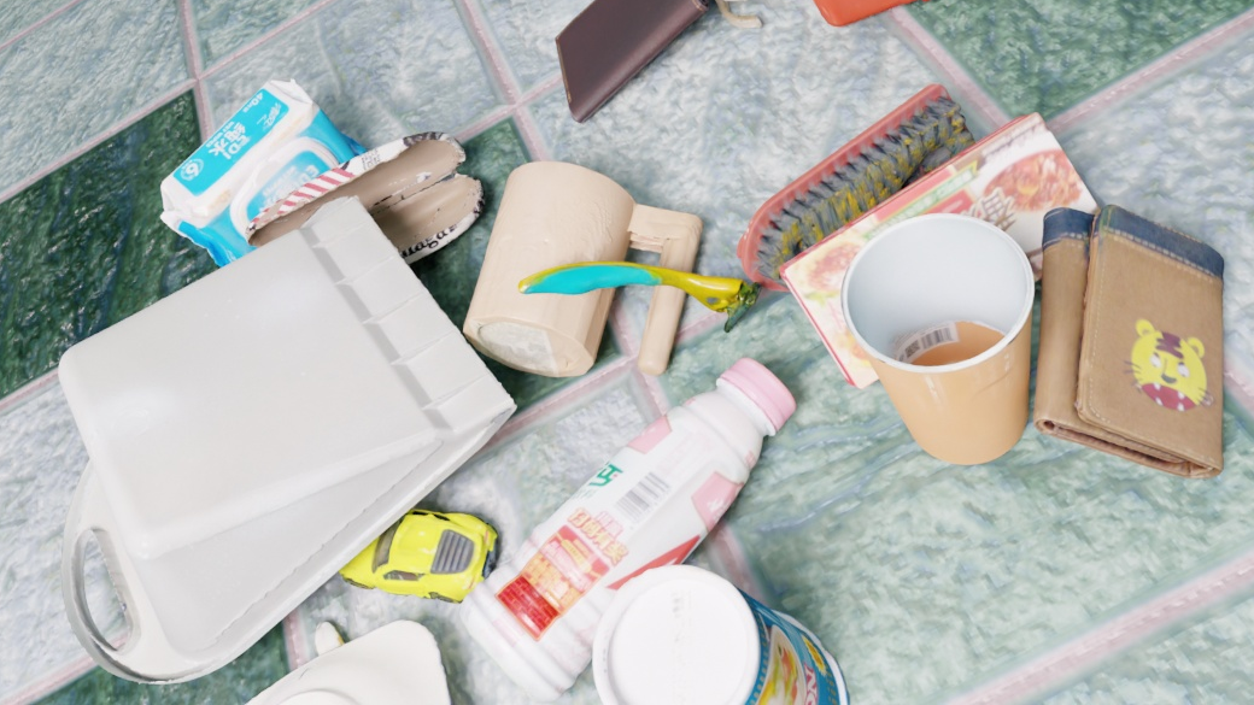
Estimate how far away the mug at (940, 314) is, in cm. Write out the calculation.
Edges: (943, 213), (944, 462)
True span across the line of sight ~ 11.5 cm
Apparent span = sqrt((944 - 943)**2 + (462 - 213)**2) = 249 px
Focal length ~ 1110 px
Depth = focal length * true span / apparent span = 1110 * 11.5 / 249 = 51.3 cm
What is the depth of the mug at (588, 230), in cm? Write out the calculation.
Edges: (605, 175), (544, 376)
True span across the line of sight ~ 12.5 cm
Apparent span = sqrt((605 - 544)**2 + (376 - 175)**2) = 210 px
Depth = focal length * true span / apparent span = 1110 * 12.5 / 210 = 66.1 cm
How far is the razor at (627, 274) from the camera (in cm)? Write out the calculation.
Edges: (536, 272), (746, 311)
True span across the line of sight ~ 11.8 cm
Apparent span = sqrt((746 - 536)**2 + (311 - 272)**2) = 214 px
Depth = focal length * true span / apparent span = 1110 * 11.8 / 214 = 61.2 cm
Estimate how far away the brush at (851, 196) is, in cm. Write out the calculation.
Edges: (742, 269), (957, 104)
True span across the line of sight ~ 15.2 cm
Apparent span = sqrt((957 - 742)**2 + (269 - 104)**2) = 271 px
Depth = focal length * true span / apparent span = 1110 * 15.2 / 271 = 62.3 cm
